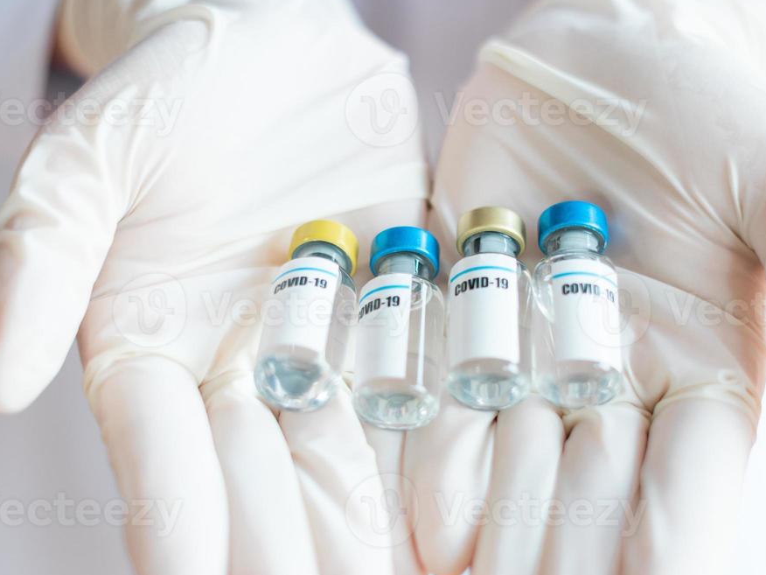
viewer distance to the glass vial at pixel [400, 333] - 225 mm
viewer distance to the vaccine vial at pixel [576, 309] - 219 mm
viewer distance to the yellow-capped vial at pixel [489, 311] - 223 mm
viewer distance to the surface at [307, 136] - 261 mm
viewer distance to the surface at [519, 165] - 259 mm
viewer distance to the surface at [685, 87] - 234 mm
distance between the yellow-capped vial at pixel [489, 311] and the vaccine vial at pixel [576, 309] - 17 mm
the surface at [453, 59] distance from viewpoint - 312 mm
